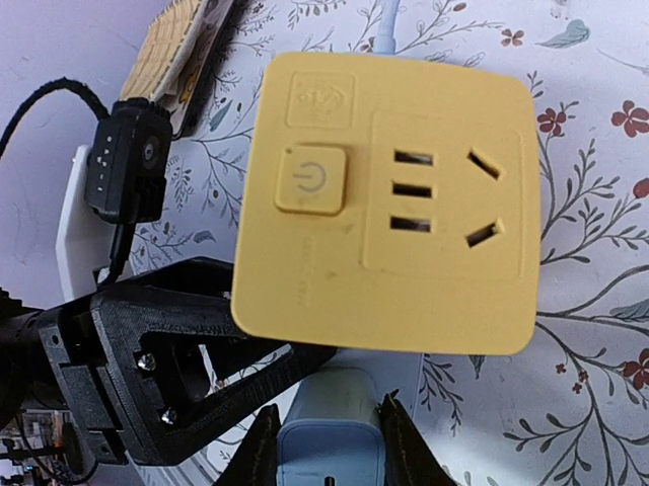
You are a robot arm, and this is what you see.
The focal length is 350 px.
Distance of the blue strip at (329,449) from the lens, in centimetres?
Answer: About 7.4cm from the camera.
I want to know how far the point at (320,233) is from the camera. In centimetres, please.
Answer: That's 6.0cm.
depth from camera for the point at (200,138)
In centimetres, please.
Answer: Estimated at 28.4cm.
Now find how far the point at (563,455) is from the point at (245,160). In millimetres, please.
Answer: 246mm or so.
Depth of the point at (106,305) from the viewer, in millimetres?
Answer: 92mm or so.
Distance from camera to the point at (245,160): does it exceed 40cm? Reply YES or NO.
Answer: NO.
